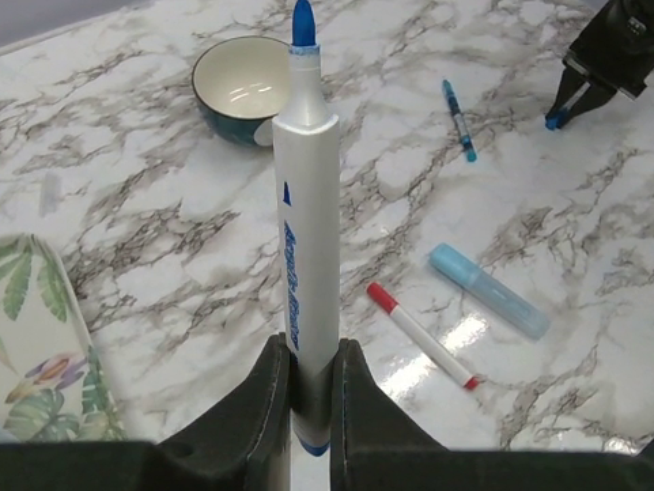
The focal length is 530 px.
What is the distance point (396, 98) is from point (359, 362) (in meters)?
0.523

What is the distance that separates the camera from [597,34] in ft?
1.654

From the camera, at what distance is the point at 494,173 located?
55.0cm

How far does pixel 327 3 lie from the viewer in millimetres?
686

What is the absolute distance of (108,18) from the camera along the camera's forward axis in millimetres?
650

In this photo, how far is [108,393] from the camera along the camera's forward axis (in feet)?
1.335

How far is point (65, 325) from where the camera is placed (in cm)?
43.5

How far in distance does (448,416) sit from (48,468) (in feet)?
1.368

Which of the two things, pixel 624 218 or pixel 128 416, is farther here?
pixel 624 218

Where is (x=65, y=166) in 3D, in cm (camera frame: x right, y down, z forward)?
(-25.4, -7.6, 53.0)

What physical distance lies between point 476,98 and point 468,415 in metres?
0.362

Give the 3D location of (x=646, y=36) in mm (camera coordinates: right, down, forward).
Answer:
(278, -181, 464)

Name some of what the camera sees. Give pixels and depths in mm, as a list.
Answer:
- leaf-patterned tray [40, 290]: 452 mm
- white pen [301, 223]: 109 mm

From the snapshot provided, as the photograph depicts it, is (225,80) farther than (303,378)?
Yes

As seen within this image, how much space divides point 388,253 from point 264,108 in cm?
19.9

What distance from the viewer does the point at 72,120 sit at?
0.563 m

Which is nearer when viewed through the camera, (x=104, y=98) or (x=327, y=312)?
(x=327, y=312)

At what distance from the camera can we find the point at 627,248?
508mm
